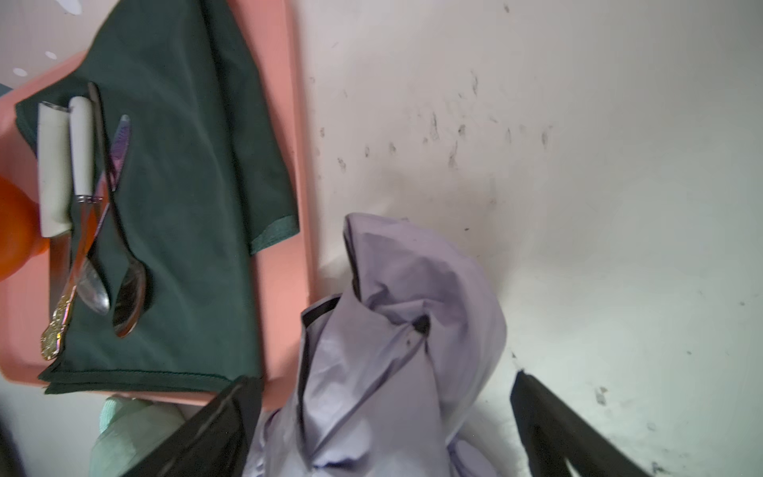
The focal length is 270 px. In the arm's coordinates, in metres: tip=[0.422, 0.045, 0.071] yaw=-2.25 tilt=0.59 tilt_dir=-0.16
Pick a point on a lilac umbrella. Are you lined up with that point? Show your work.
Lilac umbrella: at (392, 309)
Spot straight below the gripper: (383, 388)
Error right in the picture ≈ 0.002 m
Error up in the picture ≈ 0.026 m
Picture right, in the arm's axes = (cos(yaw), sin(yaw)) = (cos(-2.25), sin(-2.25)) = (-0.628, -0.778)
Picture up, in the arm's axes = (-sin(yaw), cos(yaw)) = (0.778, -0.628)
Move = error right * picture right + error up * picture up = 0.002 * (-0.628, -0.778) + 0.026 * (0.778, -0.628) = (0.019, -0.018) m
New position = tip + move = (0.422, 0.045) + (0.019, -0.018) = (0.441, 0.027) m
Length of the move = sqrt(0.019^2 + (-0.018)^2) = 0.026 m
Lined up (within 0.02 m)? 0.026 >= 0.02, so no
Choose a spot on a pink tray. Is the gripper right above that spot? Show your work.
Pink tray: at (265, 24)
Spot straight below the gripper: (383, 388)
Error right in the picture ≈ -0.100 m
Error up in the picture ≈ 0.185 m
Picture right, in the arm's axes = (cos(yaw), sin(yaw)) = (cos(-2.25), sin(-2.25)) = (-0.628, -0.778)
Picture up, in the arm's axes = (-sin(yaw), cos(yaw)) = (0.778, -0.628)
Move = error right * picture right + error up * picture up = -0.100 * (-0.628, -0.778) + 0.185 * (0.778, -0.628) = (0.207, -0.038) m
New position = tip + move = (0.422, 0.045) + (0.207, -0.038) = (0.629, 0.007) m
Length of the move = sqrt(0.207^2 + (-0.038)^2) = 0.210 m
Lined up (within 0.02 m)? 0.210 >= 0.02, so no
